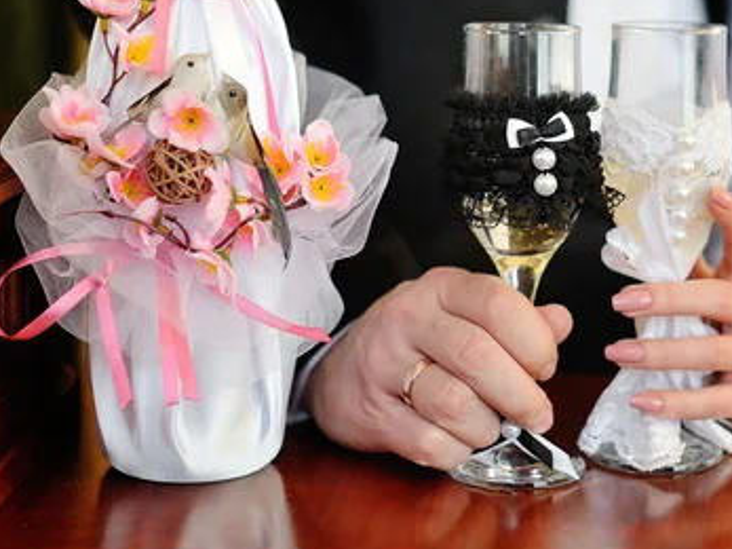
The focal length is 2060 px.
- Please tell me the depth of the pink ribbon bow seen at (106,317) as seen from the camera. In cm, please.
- roughly 80.4cm
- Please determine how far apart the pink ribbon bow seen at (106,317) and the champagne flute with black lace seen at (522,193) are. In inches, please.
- roughly 6.7in
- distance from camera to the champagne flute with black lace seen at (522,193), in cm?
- roughly 82.6cm
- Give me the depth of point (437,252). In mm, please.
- roughly 1161mm
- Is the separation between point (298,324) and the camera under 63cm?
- no
